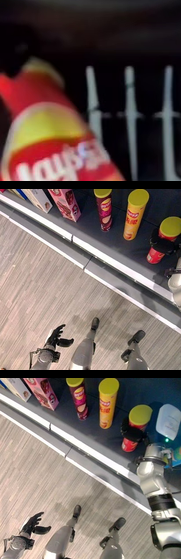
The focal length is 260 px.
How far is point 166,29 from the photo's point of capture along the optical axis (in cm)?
6.6

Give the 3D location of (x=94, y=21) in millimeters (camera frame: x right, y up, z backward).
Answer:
(1, 15, -64)

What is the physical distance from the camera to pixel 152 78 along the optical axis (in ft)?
0.296

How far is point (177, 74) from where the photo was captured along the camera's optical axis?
89 millimetres

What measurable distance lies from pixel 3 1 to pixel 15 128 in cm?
3.4

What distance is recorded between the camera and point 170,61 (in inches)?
3.02

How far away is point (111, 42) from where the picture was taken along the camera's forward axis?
70mm

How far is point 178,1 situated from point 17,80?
0.171ft

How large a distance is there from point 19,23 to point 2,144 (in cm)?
3.3

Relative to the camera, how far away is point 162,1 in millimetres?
59

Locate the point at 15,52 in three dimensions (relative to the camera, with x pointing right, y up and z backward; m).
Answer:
(-0.019, 0.010, -0.076)

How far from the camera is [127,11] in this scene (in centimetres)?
6.1

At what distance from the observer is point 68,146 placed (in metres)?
0.080

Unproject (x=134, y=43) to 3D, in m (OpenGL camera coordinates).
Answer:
(0.011, 0.012, -0.070)

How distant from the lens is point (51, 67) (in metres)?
0.091
